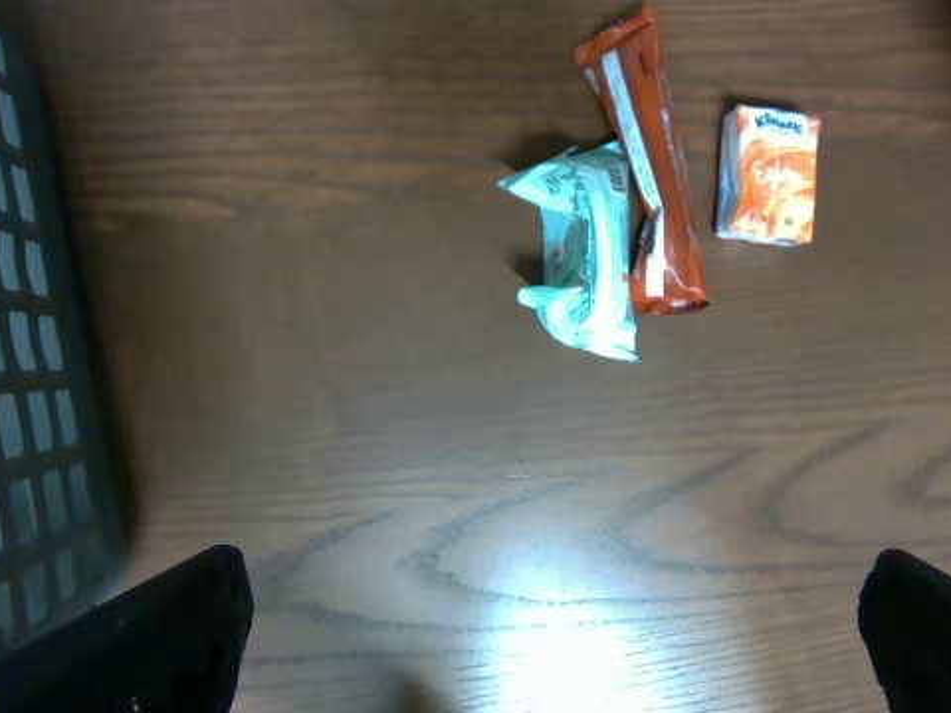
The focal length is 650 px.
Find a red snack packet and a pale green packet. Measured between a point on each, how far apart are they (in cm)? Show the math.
Red snack packet: pixel (619, 56), depth ≈ 36.4 cm
Pale green packet: pixel (575, 185), depth ≈ 33.5 cm
Offset in the image plane ≈ 8.5 cm
Depth offset = 36.4 - 33.5 = 2.9 cm
Distance = √(offset in the image plane² + depth offset²) = √(8.5² + 2.9²) = 9.0 cm
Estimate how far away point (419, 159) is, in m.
0.37
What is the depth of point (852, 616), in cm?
40.1
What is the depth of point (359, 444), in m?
0.37
